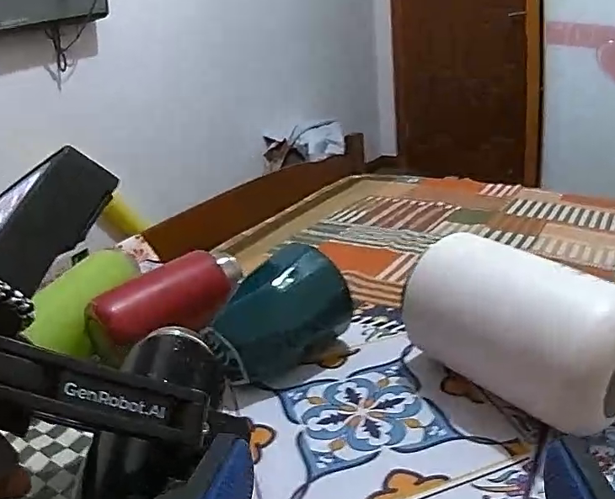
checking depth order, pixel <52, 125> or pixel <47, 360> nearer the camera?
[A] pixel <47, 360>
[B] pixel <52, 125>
A

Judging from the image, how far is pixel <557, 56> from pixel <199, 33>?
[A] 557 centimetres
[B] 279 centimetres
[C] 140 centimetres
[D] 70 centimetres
C

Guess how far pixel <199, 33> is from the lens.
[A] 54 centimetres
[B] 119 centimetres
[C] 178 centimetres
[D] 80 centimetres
C

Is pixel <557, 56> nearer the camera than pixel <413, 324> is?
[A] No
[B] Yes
A

